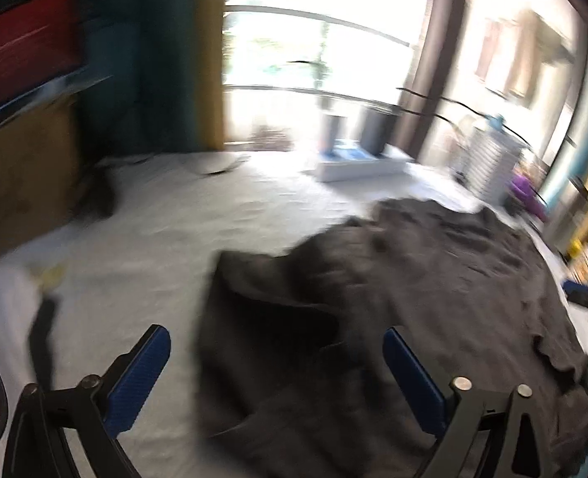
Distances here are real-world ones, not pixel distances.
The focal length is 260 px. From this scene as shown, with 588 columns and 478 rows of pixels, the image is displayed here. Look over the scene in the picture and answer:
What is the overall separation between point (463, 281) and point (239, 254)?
22.9 centimetres

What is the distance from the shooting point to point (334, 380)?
13.3 centimetres

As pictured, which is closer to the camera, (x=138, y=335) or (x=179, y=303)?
(x=138, y=335)

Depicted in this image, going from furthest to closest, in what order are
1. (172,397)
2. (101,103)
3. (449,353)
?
(101,103), (449,353), (172,397)

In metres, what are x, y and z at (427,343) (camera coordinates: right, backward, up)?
(0.108, -0.170, -0.080)

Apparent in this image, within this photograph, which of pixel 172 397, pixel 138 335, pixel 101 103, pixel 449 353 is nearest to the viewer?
pixel 172 397

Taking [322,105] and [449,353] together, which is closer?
[449,353]

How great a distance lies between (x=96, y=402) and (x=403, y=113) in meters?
0.56

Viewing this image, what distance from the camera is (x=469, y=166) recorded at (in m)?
0.40

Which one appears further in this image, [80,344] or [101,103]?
[101,103]

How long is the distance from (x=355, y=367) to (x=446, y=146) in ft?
1.65

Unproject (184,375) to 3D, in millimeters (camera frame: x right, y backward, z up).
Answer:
(-68, -132, -85)

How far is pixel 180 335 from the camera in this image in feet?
0.49

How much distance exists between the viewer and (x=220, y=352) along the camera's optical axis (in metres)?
0.14

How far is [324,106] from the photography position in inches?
12.04

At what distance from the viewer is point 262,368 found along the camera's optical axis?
0.455 ft

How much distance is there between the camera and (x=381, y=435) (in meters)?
0.12

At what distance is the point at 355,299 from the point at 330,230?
7.8 cm

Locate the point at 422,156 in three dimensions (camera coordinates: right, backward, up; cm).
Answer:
(28.0, -48.3, 18.1)

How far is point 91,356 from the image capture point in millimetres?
119

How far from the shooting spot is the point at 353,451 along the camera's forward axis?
0.11 meters

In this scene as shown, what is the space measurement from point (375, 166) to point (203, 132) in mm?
251

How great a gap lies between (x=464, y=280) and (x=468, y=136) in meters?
0.33
